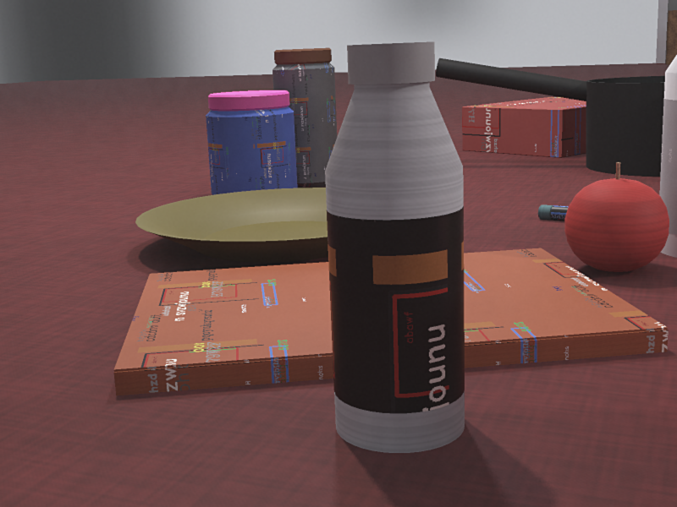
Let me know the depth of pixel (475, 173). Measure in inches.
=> 38.2
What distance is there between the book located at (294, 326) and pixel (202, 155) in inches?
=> 34.3
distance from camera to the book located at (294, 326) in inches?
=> 16.5
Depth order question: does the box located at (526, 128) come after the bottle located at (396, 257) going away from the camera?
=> yes
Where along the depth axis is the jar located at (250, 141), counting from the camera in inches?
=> 32.1
